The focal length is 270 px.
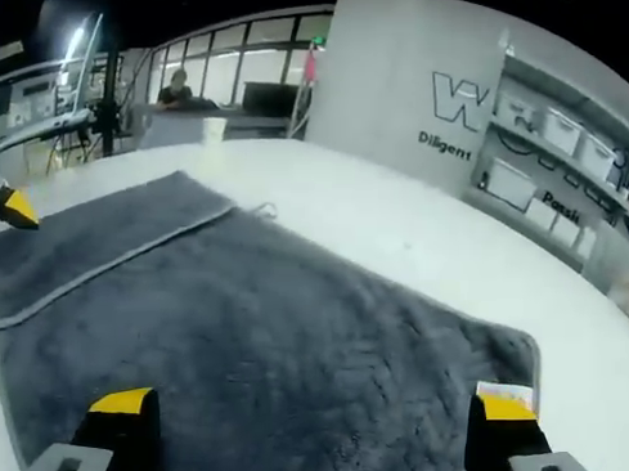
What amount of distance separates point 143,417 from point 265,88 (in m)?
4.049

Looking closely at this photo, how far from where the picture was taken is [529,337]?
0.566 ft

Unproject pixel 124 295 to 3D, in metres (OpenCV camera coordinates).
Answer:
(-0.148, 0.042, 0.170)

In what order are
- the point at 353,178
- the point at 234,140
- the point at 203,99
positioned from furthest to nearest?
the point at 203,99, the point at 234,140, the point at 353,178

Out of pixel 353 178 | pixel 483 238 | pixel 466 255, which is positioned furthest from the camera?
pixel 353 178

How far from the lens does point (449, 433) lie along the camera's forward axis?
0.122 meters

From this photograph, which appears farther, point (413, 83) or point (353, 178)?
point (413, 83)

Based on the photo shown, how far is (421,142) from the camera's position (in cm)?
232.8

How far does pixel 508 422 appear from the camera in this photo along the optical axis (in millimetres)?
60

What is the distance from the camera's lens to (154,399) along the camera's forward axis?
85 mm

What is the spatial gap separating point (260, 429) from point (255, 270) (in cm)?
14.2

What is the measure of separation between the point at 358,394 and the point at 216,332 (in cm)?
10.1

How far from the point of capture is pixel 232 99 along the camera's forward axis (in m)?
4.030

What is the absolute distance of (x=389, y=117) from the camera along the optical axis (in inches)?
93.76

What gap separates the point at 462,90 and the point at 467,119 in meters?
0.281

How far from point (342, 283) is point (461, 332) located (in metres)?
0.120

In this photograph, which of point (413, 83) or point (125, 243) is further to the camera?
point (413, 83)

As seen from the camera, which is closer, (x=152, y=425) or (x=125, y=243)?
(x=152, y=425)

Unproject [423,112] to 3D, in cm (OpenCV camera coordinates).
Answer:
(101.6, -118.0, 222.8)

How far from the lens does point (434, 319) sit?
0.218m

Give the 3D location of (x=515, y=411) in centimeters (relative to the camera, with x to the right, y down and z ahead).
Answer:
(7.9, 6.3, 6.7)

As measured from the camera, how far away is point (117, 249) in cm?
21.7

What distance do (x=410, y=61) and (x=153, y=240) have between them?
2.740 m
